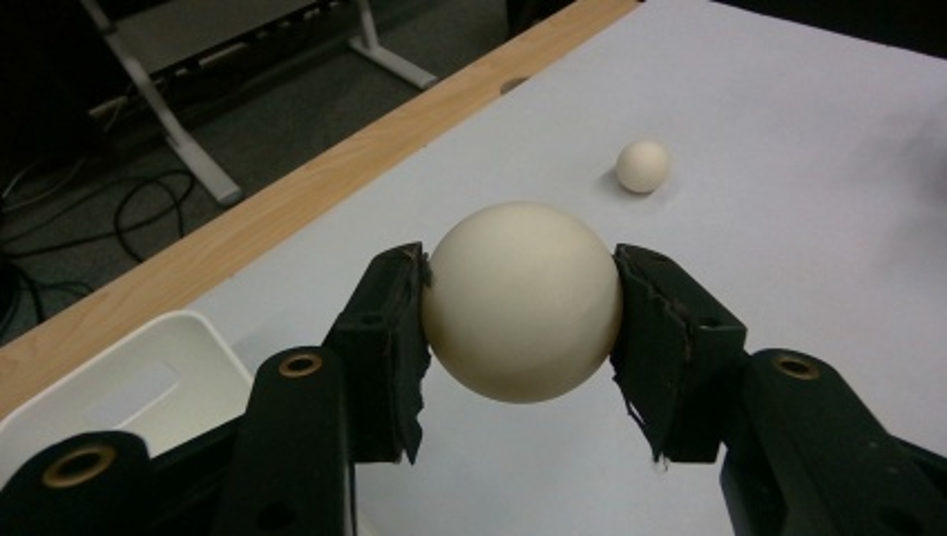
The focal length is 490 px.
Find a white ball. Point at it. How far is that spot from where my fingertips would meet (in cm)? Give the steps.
Where the fingertips would meet: at (514, 300), depth ≈ 11.4 cm
White ball: at (642, 166), depth ≈ 36.1 cm
Forward = object depth − fingertip depth = 36.1 − 11.4 = 24.7 cm
Right of the fingertips ≈ 11.6 cm
Down from the fingertips ≈ -8.4 cm
Distance = √(forward² + right² + down²) = √(24.7² + 11.6² + (-8.4)²) = 28.6 cm
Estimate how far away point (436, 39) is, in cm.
189.1
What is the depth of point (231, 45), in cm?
182.7
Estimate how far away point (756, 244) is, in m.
0.34
